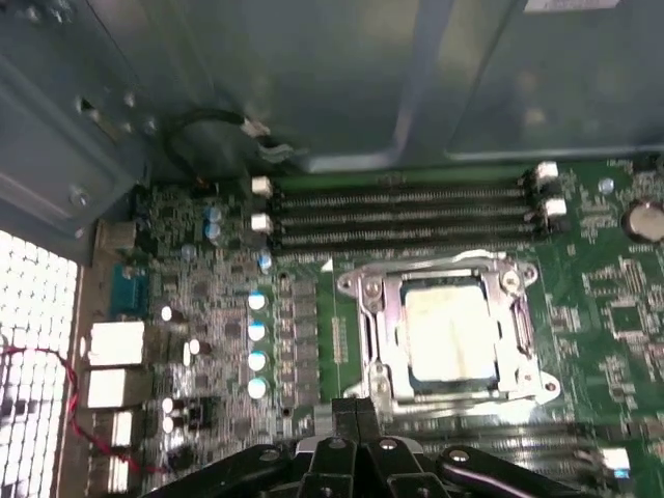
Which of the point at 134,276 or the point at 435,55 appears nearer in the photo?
the point at 435,55

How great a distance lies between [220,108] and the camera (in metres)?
0.175

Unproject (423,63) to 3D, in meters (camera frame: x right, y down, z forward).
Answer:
(0.036, -0.072, 0.155)

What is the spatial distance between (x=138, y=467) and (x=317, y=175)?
0.543 feet

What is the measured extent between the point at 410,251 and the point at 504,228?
5.2 cm

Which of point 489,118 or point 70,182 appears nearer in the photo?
point 70,182

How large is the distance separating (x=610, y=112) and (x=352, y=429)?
7.21 inches

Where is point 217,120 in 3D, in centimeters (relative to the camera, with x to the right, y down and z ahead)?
(-4.9, -5.7, 17.8)

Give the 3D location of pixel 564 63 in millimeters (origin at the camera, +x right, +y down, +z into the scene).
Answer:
(91, -73, 157)

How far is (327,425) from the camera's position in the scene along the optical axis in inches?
7.47

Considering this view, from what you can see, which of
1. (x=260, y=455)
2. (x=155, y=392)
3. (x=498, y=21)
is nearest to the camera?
(x=260, y=455)

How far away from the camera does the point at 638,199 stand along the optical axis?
217 millimetres

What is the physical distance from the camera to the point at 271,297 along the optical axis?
20.9cm

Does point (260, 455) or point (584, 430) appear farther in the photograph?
point (584, 430)

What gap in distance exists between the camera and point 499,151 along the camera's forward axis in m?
0.220

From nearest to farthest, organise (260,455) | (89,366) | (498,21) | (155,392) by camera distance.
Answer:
(260,455), (498,21), (89,366), (155,392)

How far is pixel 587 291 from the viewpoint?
0.684 ft

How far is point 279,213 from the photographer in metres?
0.214

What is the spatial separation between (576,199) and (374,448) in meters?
0.186

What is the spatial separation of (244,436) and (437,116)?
172 millimetres

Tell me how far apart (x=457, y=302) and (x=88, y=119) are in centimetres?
17.2

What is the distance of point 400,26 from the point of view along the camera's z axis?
5.43 inches

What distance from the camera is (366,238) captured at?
217 millimetres
